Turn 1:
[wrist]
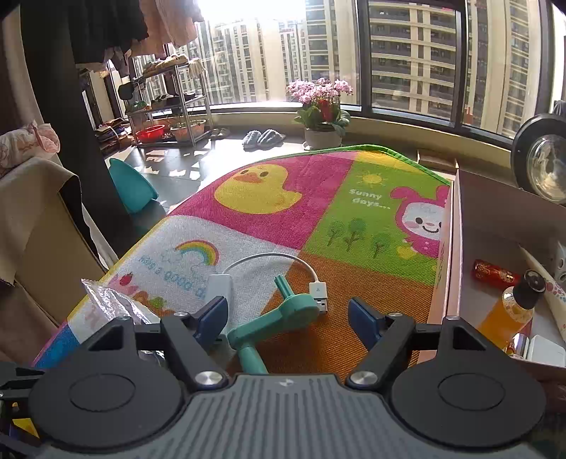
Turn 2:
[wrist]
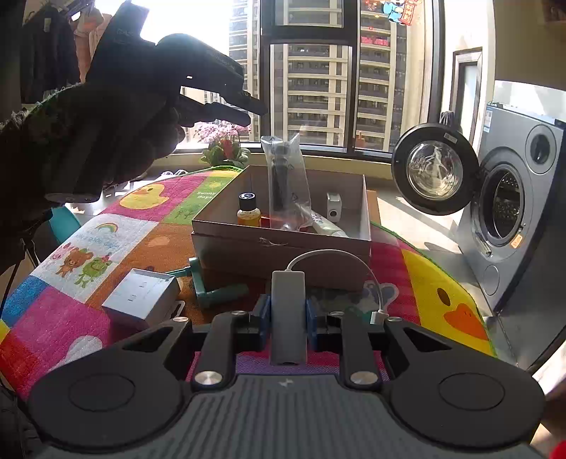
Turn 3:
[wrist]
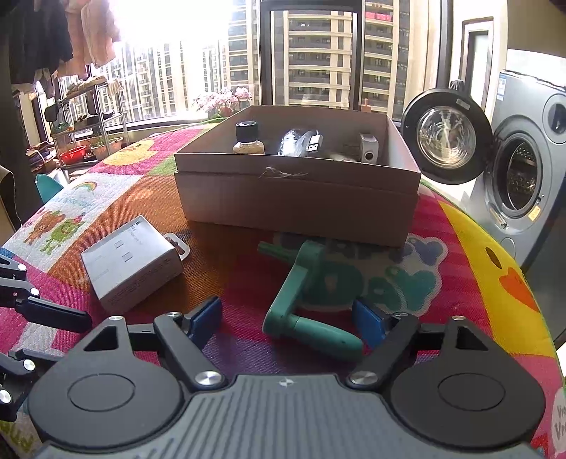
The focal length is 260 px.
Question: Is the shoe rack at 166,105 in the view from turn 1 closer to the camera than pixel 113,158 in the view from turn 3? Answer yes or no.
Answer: no

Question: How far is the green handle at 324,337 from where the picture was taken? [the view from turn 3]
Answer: 0.4 feet

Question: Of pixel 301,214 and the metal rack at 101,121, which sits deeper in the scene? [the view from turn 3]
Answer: the metal rack at 101,121

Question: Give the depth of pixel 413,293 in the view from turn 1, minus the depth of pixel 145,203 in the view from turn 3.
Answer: -0.2 feet

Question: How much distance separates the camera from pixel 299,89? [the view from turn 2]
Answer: 5.9 feet

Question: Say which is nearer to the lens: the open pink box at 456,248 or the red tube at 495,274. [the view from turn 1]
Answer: the open pink box

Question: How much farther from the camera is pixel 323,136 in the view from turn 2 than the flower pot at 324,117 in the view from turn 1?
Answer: 1.5 feet

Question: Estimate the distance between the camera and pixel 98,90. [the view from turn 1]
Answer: 8.0 feet

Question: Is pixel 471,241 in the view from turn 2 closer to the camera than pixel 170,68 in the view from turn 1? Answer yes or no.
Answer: yes

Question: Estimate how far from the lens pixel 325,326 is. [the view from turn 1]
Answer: 0.6 feet

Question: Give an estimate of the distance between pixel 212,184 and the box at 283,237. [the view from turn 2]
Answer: 1.1 feet

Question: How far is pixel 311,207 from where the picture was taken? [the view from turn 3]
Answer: 0.6 feet

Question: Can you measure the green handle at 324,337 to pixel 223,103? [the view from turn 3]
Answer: 5.9 feet

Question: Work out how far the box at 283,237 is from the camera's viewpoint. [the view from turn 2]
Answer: 0.8 feet

